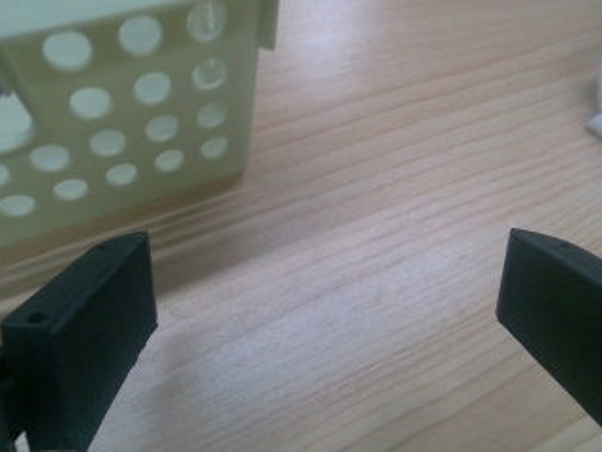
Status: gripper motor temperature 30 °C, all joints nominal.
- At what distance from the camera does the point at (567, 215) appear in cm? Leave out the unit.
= 16.9
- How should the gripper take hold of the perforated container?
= It should grasp the container gently by its rim or a side wall, without squeezing hard enough to bend it.
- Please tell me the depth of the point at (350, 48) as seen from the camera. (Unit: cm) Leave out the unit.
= 20.4
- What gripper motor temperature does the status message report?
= 30 °C.
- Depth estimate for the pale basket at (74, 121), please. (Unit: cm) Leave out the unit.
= 9.8
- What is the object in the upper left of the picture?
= It is a pale plastic basket with rows of round holes.
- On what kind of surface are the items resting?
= A light wood-grain surface.
